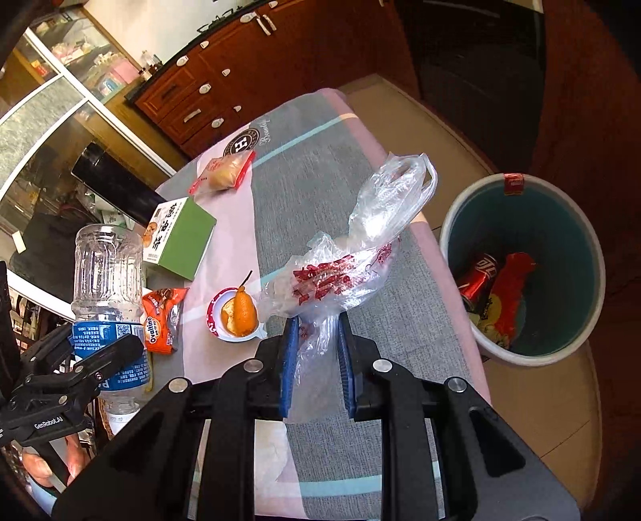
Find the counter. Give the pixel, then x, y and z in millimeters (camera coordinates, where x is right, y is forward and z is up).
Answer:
(313, 168), at (-5, 297, 113)

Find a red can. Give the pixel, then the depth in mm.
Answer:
[476,281], 350 mm

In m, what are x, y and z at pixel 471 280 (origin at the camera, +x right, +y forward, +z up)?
(0.259, 0.355, -0.038)

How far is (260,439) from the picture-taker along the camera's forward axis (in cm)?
17.8

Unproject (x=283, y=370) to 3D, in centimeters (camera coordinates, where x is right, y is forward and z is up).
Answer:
(-1.2, 7.8, -3.9)

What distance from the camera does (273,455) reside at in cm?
16.6

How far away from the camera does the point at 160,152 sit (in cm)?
110.9

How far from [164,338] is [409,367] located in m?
0.277

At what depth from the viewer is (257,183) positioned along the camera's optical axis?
0.334m

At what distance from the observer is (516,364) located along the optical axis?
0.522 feet

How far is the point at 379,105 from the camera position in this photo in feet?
3.533

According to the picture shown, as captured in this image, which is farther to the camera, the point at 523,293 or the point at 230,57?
the point at 230,57

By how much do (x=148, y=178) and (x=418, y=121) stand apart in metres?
1.338

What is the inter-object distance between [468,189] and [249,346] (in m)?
0.305

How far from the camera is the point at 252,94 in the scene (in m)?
1.109

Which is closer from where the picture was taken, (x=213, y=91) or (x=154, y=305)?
(x=154, y=305)

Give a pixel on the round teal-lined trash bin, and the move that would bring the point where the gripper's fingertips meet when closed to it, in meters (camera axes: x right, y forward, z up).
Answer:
(521, 269), offset (0.342, 0.179, 0.018)

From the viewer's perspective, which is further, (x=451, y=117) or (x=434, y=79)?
(x=451, y=117)

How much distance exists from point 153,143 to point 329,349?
1.505 m

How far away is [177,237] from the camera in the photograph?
10.87 inches

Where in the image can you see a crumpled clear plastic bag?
[361, 256]
